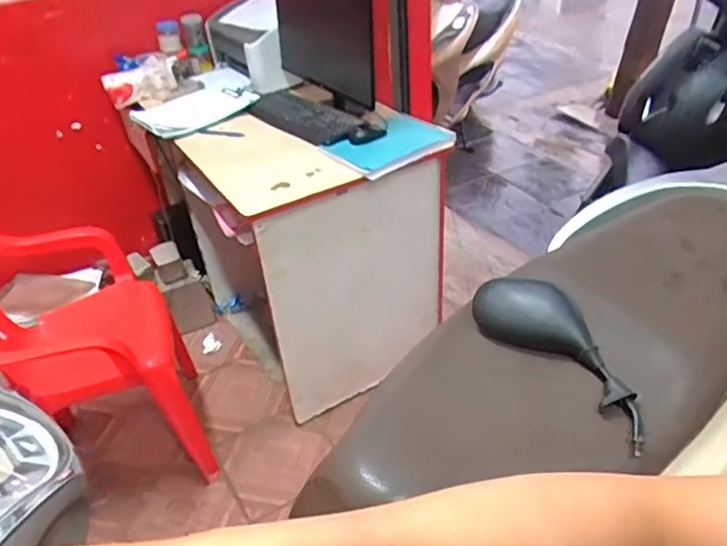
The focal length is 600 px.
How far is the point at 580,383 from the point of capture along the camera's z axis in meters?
0.699

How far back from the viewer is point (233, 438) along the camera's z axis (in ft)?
5.926

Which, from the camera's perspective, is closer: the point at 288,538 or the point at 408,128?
the point at 288,538

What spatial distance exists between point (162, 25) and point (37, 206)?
0.804 metres

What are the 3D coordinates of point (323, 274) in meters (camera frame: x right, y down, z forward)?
(-0.105, 0.005, 1.570)

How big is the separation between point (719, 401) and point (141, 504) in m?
1.487

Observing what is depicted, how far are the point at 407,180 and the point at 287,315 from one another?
477 millimetres

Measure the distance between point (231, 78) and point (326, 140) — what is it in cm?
65.9

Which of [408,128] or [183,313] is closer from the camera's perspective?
[408,128]

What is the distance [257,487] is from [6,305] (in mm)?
1176

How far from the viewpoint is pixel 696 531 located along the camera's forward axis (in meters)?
0.280

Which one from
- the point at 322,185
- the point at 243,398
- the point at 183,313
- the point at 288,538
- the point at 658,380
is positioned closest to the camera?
the point at 288,538

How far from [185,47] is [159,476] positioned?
4.965 ft

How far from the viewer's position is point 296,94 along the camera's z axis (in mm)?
1932

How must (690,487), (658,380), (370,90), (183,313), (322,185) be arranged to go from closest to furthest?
1. (690,487)
2. (658,380)
3. (322,185)
4. (370,90)
5. (183,313)

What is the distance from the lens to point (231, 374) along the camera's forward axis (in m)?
1.956

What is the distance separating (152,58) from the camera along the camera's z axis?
80.18 inches

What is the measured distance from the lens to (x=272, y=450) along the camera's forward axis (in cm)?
173.0

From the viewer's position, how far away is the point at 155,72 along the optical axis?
203.8 cm

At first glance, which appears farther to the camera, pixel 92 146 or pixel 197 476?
pixel 92 146

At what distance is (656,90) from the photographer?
233.7 cm

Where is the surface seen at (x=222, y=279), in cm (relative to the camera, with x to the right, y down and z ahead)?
(-52.1, 2.4, 222.4)

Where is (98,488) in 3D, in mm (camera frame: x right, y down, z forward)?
(-759, 618, 1715)
